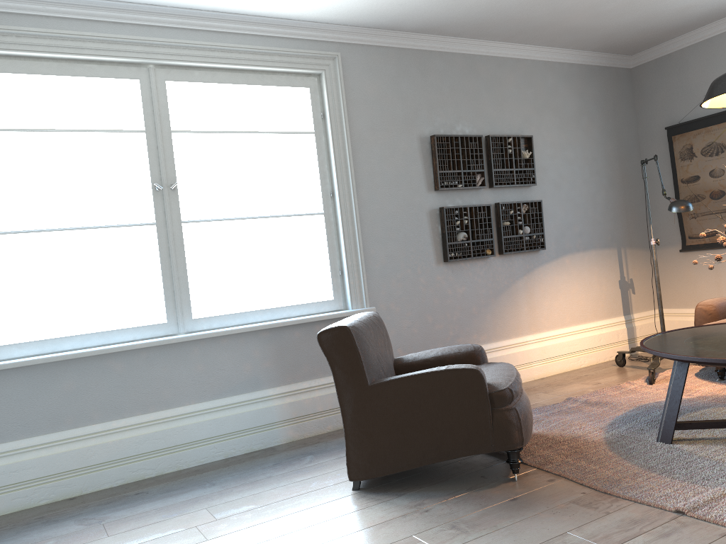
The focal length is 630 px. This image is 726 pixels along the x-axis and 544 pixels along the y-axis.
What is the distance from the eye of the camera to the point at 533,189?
17.2ft

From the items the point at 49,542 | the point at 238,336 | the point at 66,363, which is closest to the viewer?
the point at 49,542

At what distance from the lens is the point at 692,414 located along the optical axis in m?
3.52

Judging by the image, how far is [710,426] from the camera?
309cm

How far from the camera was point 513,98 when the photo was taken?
520 centimetres

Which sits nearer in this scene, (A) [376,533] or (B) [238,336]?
(A) [376,533]

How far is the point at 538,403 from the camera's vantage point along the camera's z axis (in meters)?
4.28

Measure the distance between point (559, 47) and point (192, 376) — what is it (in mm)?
4025

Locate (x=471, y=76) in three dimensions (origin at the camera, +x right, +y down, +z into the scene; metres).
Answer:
(0.86, -1.52, 4.99)

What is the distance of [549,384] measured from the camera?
4.82 meters

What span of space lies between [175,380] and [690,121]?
4.73 metres

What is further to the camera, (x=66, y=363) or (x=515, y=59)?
(x=515, y=59)

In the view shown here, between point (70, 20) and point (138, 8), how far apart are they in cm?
38

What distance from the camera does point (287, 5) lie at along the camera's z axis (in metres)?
3.93

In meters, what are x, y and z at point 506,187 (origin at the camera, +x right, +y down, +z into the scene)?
(1.16, -0.65, 5.09)

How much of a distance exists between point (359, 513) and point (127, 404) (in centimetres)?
163

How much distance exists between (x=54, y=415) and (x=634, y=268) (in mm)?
4896

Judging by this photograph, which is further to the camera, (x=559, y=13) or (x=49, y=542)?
(x=559, y=13)

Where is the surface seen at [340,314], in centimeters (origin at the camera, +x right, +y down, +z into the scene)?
(-15, 32, 422)

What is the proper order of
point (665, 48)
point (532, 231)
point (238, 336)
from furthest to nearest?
point (665, 48) > point (532, 231) > point (238, 336)

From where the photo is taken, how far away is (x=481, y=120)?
502 centimetres

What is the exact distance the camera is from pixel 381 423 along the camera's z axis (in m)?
2.92

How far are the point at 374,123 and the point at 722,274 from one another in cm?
331
